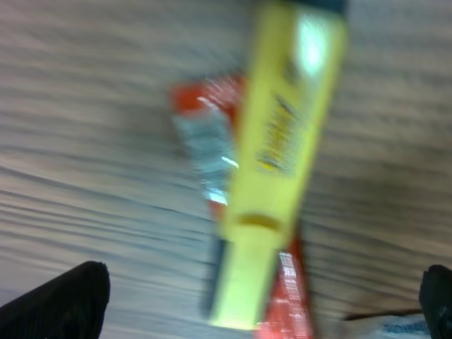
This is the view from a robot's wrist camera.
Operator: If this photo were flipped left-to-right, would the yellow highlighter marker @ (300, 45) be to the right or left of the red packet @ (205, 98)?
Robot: left
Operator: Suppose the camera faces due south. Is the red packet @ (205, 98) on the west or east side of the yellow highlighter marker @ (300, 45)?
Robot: east
